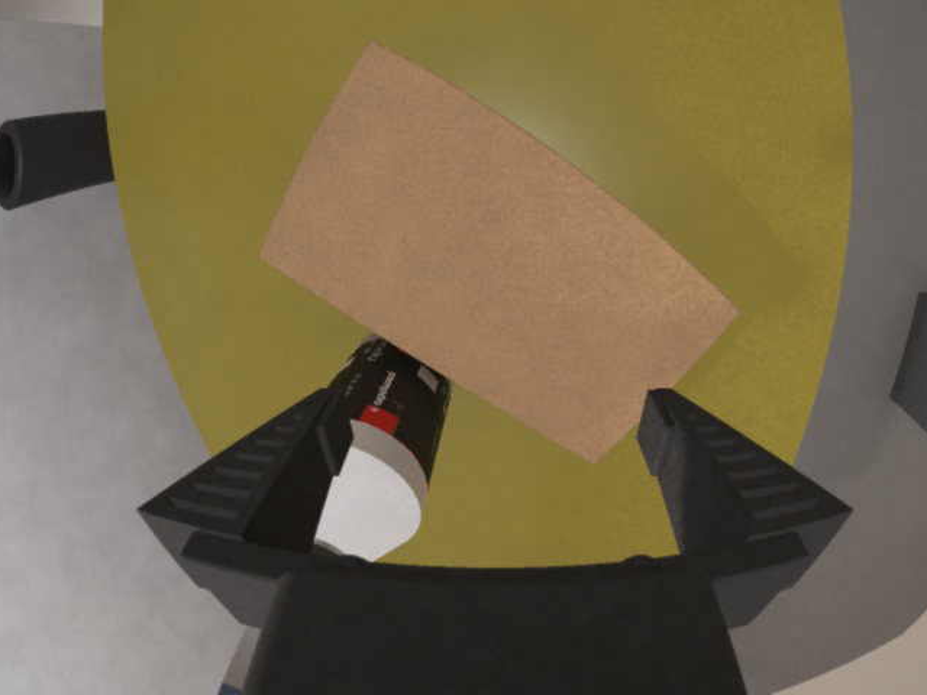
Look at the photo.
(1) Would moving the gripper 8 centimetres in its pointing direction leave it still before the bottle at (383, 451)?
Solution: Nope.
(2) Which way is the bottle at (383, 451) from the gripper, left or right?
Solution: Left.
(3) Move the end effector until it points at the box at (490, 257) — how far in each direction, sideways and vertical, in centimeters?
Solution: Left by 0.2 centimetres and up by 1.0 centimetres.
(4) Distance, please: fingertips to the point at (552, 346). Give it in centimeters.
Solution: About 10.5 centimetres.
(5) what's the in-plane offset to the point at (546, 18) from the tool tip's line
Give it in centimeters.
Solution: Right by 2.6 centimetres and up by 12.8 centimetres.
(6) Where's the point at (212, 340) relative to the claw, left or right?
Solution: Left.
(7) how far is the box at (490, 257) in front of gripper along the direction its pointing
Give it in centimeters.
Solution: About 9.9 centimetres.
